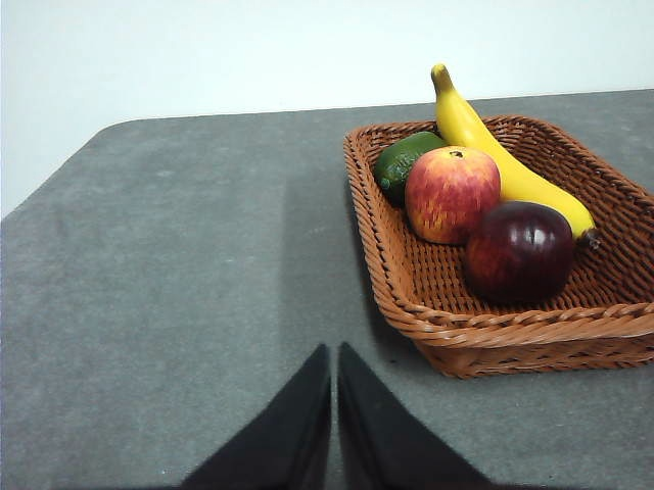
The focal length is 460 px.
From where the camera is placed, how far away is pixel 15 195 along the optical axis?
2.432ft

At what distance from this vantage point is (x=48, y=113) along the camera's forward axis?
679 millimetres

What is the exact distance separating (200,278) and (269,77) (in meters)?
0.423

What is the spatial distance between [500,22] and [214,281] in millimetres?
569

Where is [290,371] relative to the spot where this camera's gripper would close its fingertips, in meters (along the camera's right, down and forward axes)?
(-0.027, 0.044, 0.149)

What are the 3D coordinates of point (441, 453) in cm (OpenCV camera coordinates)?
(1.7, 3.3, 7.4)

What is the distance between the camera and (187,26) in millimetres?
632

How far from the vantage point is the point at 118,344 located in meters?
0.296

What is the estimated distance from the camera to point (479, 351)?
0.234m

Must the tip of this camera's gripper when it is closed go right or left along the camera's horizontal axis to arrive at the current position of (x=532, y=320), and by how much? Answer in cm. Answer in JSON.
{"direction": "right", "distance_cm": 8.8}

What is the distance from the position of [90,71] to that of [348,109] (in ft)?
1.212

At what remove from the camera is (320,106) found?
70.9 centimetres

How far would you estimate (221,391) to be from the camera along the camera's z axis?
0.857 ft

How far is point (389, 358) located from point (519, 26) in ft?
1.949

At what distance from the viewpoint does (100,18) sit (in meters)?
0.618

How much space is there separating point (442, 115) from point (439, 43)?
0.319 m

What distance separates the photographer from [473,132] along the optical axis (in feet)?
1.304

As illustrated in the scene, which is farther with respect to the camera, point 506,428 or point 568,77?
point 568,77

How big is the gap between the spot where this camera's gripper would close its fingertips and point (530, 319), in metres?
0.123

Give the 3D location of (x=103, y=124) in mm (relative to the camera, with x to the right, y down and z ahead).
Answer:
(-344, -181, 695)

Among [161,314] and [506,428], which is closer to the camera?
[506,428]

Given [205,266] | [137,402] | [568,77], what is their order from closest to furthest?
[137,402] < [205,266] < [568,77]

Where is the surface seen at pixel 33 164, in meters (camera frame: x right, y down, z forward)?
(-0.464, -0.125, 0.718)

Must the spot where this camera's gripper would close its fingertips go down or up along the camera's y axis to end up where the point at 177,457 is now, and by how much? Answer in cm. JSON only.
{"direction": "down", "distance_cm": 7.4}

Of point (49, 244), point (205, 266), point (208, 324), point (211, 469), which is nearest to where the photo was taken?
point (211, 469)

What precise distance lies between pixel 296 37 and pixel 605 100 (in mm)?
463

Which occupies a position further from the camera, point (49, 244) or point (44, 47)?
point (44, 47)
